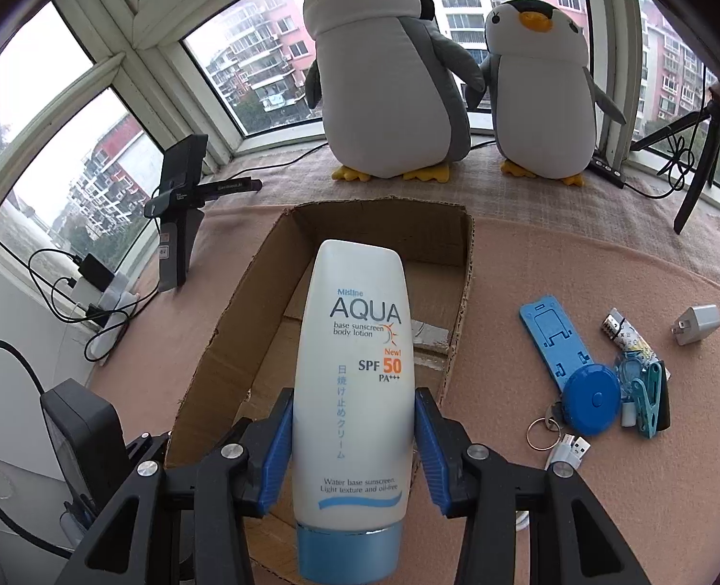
> The white sunscreen bottle at pixel (353, 369) or the box at pixel (238, 331), farther from camera?
the box
> At what distance from the camera does the round blue tape measure at pixel (592, 403) appear?
about 14.0 cm
> does the point at (264, 393) sit closer to the lens than the blue phone stand at pixel (549, 336) does
no
> quick check: the point at (111, 353) or the point at (515, 270) closer to cam?
the point at (515, 270)
> What depth does the camera see the point at (380, 308) at?
about 11.4 cm
> Tell me which of the point at (317, 499) and the point at (408, 168) sits nearer to the lens.
the point at (317, 499)
